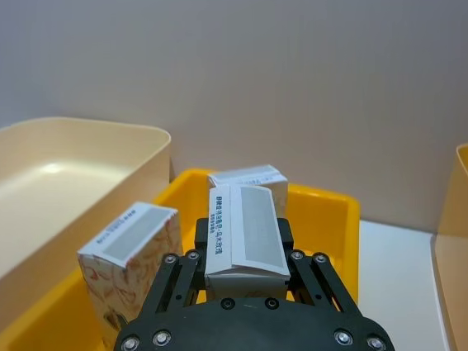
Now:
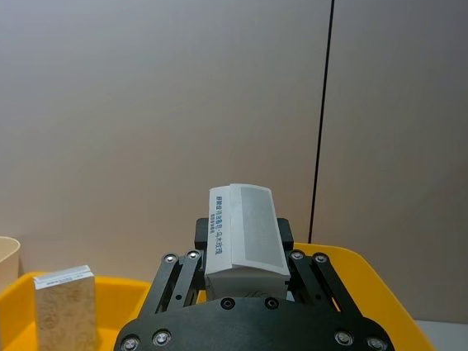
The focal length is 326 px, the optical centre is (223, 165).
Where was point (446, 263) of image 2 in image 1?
out of view
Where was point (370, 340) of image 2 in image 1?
on the gripper
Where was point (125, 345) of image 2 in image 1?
on the gripper
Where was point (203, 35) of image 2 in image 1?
out of view
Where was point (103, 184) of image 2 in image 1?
[274, 59]
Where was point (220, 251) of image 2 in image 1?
moved
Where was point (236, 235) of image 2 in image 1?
moved
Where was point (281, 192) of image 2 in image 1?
out of view
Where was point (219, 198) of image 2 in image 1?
moved
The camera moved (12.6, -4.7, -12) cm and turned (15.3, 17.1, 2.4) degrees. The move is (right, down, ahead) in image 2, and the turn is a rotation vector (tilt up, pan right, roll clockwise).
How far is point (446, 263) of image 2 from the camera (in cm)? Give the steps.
Same point in image 1: out of view, so can't triangulate
Depth by eye ≈ 48.1 cm
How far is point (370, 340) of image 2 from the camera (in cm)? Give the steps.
Same point in image 1: it moves with the camera, so can't triangulate
Depth by eye ≈ 11.0 cm
